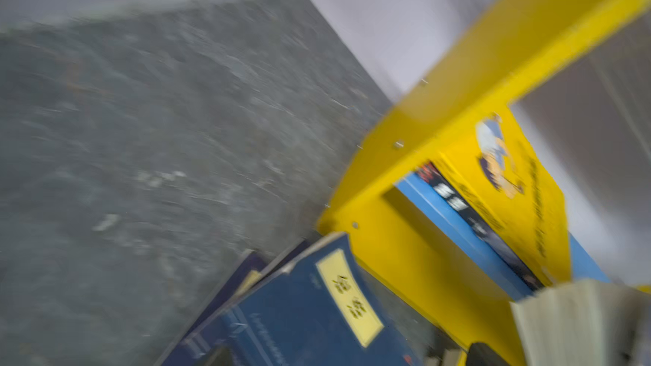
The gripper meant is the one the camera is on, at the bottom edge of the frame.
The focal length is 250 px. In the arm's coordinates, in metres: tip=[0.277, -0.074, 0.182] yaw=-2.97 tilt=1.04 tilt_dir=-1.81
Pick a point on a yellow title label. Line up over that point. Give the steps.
Yellow title label: at (358, 312)
Going straight down, the gripper lands at: (243, 354)
Gap right in the picture ≈ 0.106 m
Gap up in the picture ≈ 0.033 m
Picture right, in the arm's axes = (cos(yaw), sin(yaw)) = (cos(-2.97), sin(-2.97)) = (-0.985, -0.171)
Picture up, in the arm's axes = (-sin(yaw), cos(yaw)) = (0.171, -0.985)
Move = gap right × picture right + gap up × picture up = 0.106 × (-0.985, -0.171) + 0.033 × (0.171, -0.985) = (-0.099, -0.051) m
Target = tip + move = (0.277, -0.074) + (-0.099, -0.051) = (0.178, -0.125) m
Length of the move = √((-0.099)² + (-0.051)²) = 0.111 m
Lined up before moving (within 0.02 m)? 0.111 ≥ 0.02, so no
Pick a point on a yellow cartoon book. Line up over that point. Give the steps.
Yellow cartoon book: at (492, 167)
Going straight down, the gripper lands at: (243, 354)
Gap right in the picture ≈ 0.166 m
Gap up in the picture ≈ 0.146 m
Picture right, in the arm's axes = (cos(yaw), sin(yaw)) = (cos(-2.97), sin(-2.97)) = (-0.985, -0.171)
Picture up, in the arm's axes = (-sin(yaw), cos(yaw)) = (0.171, -0.985)
Move = gap right × picture right + gap up × picture up = 0.166 × (-0.985, -0.171) + 0.146 × (0.171, -0.985) = (-0.139, -0.172) m
Target = tip + move = (0.277, -0.074) + (-0.139, -0.172) = (0.138, -0.246) m
Length of the move = √((-0.139)² + (-0.172)²) = 0.221 m
Lined up before moving (within 0.02 m)? 0.221 ≥ 0.02, so no
